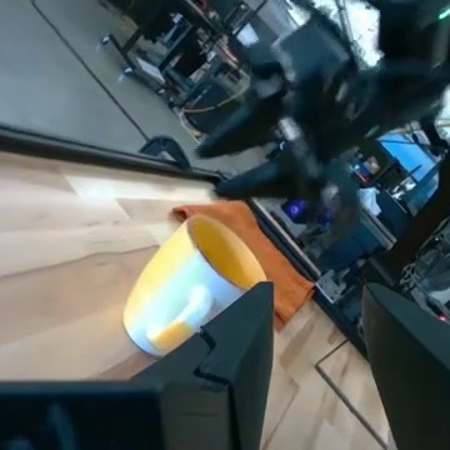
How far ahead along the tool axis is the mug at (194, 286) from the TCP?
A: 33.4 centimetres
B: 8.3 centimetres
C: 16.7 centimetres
C

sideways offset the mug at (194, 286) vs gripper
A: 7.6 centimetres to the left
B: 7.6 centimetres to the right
A

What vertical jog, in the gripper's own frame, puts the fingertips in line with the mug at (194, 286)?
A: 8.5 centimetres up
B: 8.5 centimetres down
B

